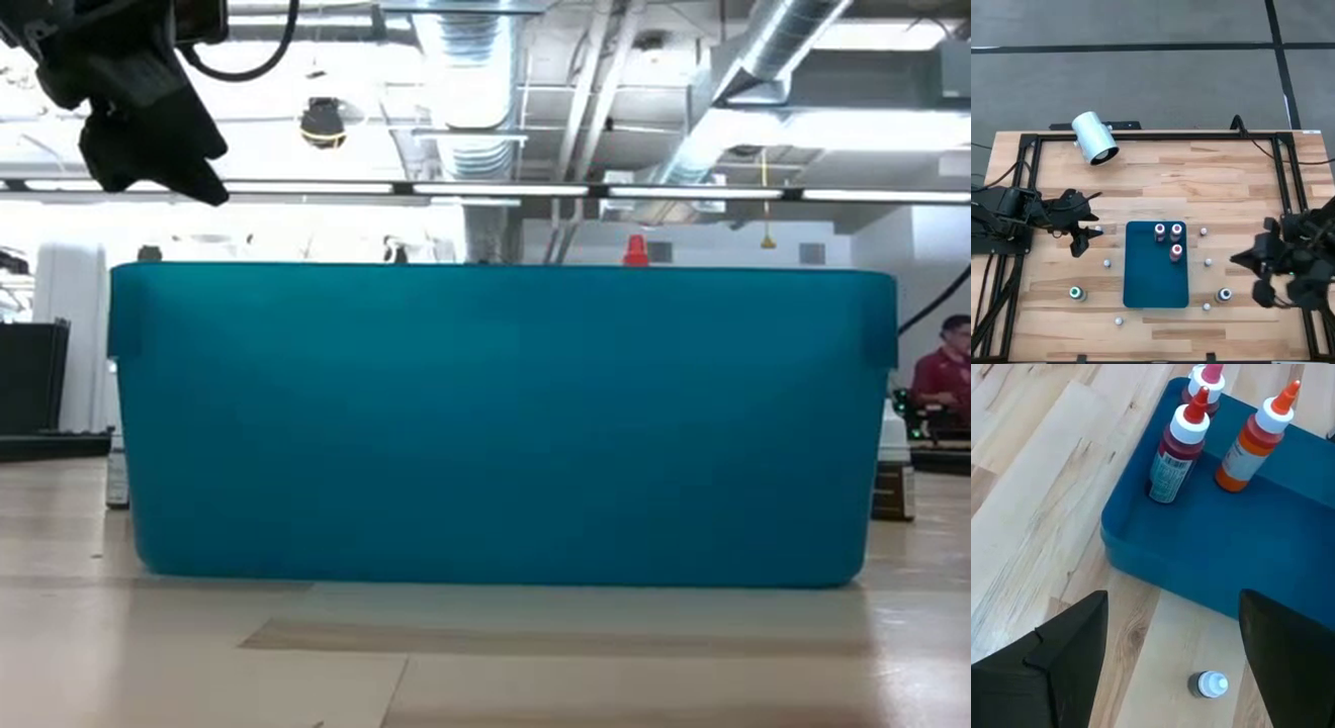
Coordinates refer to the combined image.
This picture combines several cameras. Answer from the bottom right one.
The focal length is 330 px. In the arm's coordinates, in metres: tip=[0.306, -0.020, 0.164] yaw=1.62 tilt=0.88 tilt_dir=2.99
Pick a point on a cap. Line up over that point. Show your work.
Cap: at (1210, 685)
Spot straight below the gripper: (1109, 676)
Offset right in the picture ≈ 0.066 m
Offset up in the picture ≈ -0.009 m
Picture right, in the arm's axes = (cos(yaw), sin(yaw)) = (cos(1.62), sin(1.62)) = (-0.049, 0.999)
Picture up, in the arm's axes = (-sin(yaw), cos(yaw)) = (-0.999, -0.049)
Move = offset right × picture right + offset up × picture up = 0.066 × (-0.049, 0.999) + (-0.009) × (-0.999, -0.049) = (0.006, 0.066) m
Target = tip + move = (0.306, -0.020) + (0.006, 0.066) = (0.312, 0.046) m
Distance to move = √(0.006² + 0.066²) = 0.066 m
Already lined up (within 0.02 m)? 0.066 ≥ 0.02, so no
